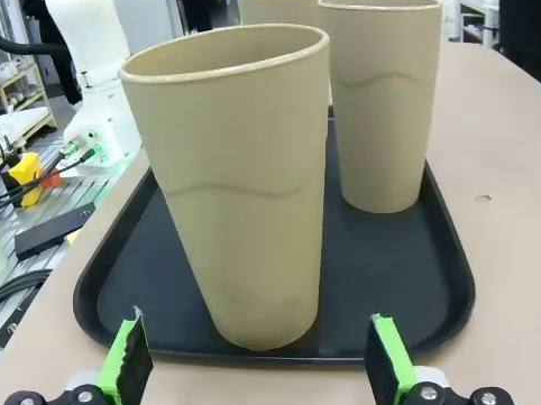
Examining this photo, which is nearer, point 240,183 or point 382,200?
point 240,183

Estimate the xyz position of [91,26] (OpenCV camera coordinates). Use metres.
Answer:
(-0.296, -0.298, 0.593)

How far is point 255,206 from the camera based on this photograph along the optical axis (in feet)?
0.516

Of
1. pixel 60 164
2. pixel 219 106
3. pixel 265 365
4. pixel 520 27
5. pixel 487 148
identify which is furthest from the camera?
pixel 520 27

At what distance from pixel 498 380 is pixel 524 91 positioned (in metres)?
0.509

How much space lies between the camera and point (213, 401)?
200 mm

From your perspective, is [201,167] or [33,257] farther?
[33,257]

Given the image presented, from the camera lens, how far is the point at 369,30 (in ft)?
0.736

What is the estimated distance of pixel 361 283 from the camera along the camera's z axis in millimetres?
253

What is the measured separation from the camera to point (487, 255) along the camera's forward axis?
0.864ft

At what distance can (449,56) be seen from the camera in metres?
0.683

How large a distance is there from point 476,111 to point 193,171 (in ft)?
1.451

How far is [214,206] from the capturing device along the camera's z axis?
0.157 meters

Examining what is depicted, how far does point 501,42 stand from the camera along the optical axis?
1880 millimetres

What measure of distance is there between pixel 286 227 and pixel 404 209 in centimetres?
17.1

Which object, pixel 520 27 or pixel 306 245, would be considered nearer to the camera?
pixel 306 245

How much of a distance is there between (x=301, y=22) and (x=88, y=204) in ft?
1.529

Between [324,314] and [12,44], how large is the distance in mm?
745

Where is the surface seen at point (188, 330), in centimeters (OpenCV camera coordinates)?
(-5.0, 7.8, 23.6)

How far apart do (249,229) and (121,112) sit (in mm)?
630

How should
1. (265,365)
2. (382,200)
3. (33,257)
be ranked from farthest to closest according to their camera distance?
(33,257), (382,200), (265,365)

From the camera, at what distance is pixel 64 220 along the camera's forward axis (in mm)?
592

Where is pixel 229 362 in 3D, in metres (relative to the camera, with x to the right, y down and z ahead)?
(-0.023, 0.091, 0.219)
